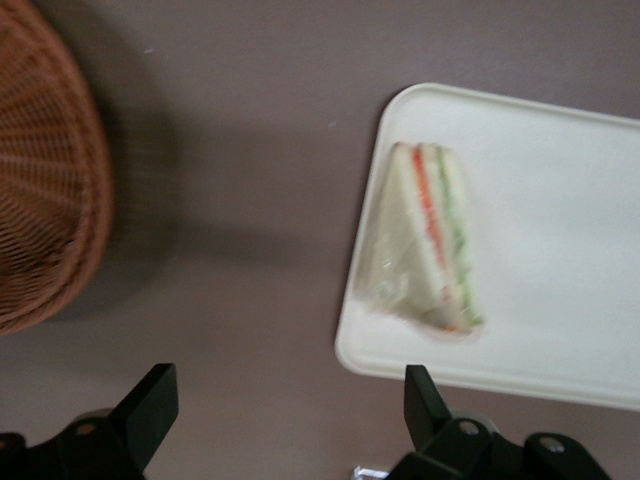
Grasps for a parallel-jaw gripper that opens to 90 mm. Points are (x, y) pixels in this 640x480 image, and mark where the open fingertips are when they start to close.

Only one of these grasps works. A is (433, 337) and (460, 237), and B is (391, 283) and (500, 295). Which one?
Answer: B

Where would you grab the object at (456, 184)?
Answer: [[387, 327], [496, 280]]

